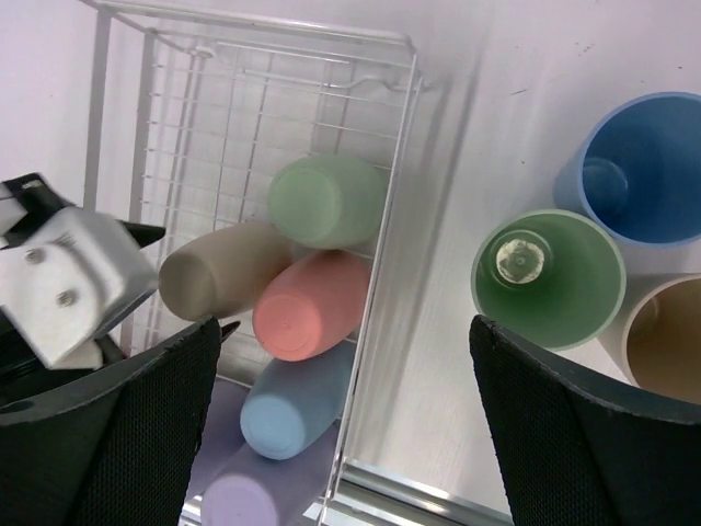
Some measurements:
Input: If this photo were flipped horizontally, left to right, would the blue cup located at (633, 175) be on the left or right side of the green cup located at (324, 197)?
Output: left
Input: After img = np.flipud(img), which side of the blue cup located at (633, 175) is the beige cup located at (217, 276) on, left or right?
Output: left
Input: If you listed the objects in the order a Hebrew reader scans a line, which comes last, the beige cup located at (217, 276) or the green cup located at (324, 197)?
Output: the beige cup
